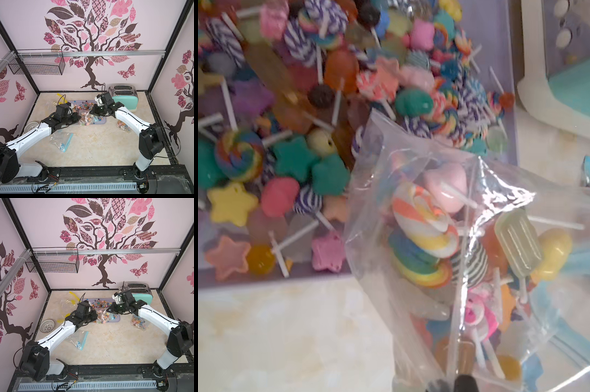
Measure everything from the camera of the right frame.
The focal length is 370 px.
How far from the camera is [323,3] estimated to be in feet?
0.71

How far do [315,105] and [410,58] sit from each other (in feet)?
0.26

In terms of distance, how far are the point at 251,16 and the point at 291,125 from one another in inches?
2.33

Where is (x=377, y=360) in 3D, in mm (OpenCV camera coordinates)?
(-9, 104, 250)

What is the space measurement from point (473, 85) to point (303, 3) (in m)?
0.14

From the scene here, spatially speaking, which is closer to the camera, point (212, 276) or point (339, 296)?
point (212, 276)

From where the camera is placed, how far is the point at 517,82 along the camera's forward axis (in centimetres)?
35.2

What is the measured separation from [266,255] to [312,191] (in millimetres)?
41

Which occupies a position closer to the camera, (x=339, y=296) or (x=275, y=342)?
(x=275, y=342)

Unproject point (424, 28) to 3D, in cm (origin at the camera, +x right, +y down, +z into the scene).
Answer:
(2.3, -11.4, 26.7)

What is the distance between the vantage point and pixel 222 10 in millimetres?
210

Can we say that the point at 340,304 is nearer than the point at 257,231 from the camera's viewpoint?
No

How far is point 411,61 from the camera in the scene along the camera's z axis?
0.832ft

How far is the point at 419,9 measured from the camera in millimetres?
274

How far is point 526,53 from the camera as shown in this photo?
0.33 meters

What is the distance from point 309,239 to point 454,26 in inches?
8.06

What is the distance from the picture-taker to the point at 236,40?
0.658 feet

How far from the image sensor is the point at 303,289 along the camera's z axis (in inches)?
9.14

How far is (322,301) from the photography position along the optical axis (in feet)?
0.78

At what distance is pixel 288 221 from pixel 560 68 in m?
0.25

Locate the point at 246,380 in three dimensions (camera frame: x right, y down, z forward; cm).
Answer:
(-7.9, 9.4, 21.2)
